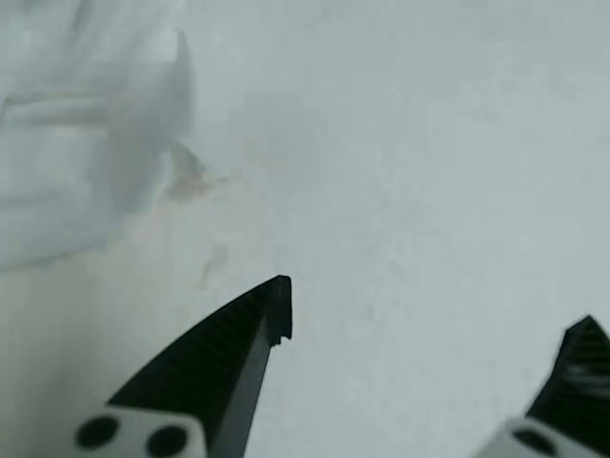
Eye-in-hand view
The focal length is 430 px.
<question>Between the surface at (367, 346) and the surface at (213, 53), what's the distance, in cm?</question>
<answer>19.8</answer>
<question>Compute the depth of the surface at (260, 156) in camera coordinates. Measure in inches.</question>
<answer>10.2</answer>
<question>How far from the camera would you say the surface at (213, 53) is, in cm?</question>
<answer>26.3</answer>
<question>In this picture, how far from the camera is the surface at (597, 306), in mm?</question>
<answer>251</answer>
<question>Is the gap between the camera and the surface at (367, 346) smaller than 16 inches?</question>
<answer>Yes.</answer>
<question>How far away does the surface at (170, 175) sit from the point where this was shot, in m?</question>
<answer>0.259</answer>
